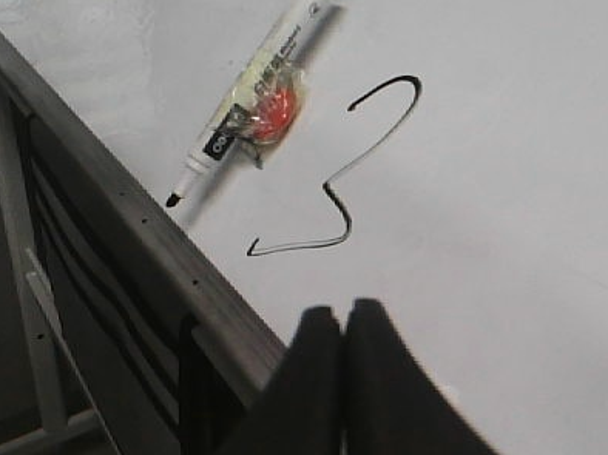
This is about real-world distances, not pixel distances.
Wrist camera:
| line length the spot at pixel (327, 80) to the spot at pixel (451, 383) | 153 mm |
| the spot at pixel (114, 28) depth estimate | 491 mm |
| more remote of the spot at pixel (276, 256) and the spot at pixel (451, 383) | the spot at pixel (276, 256) |
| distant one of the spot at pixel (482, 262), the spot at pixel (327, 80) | the spot at pixel (327, 80) |
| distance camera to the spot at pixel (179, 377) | 350 mm |
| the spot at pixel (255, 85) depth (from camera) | 352 mm |
